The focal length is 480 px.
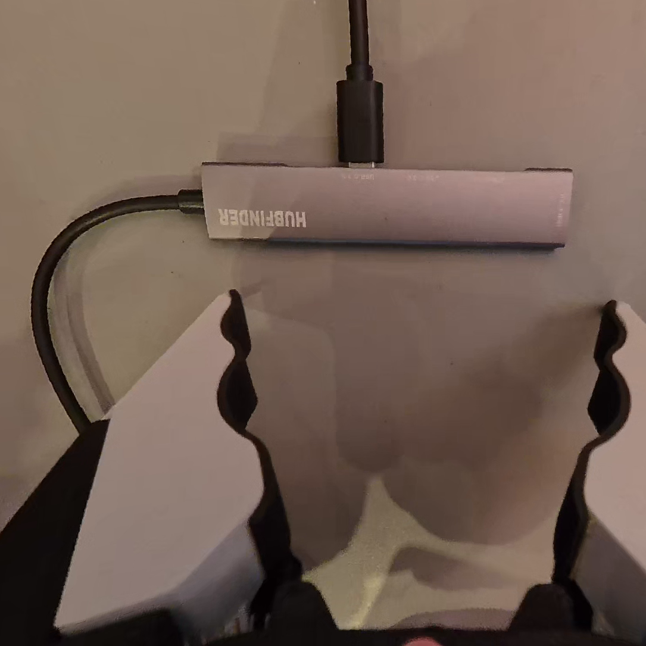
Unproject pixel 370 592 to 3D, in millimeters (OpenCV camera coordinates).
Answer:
(19, 94, 163)

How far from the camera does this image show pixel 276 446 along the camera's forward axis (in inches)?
6.45

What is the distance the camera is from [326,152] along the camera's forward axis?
0.147 metres

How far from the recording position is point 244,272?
0.519 ft

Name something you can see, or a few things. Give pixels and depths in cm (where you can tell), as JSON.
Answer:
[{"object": "grey hub", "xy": [408, 212], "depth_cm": 13.7}, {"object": "black usb-c cable", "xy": [359, 123]}]

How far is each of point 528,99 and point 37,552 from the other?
0.487ft

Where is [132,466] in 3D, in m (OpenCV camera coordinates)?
(-0.028, 0.023, 0.084)

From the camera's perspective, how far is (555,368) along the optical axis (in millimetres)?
139

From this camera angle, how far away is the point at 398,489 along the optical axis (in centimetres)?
15.6

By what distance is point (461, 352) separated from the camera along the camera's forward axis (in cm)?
14.6

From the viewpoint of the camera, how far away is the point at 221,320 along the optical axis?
0.121 metres

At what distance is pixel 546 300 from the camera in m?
0.137
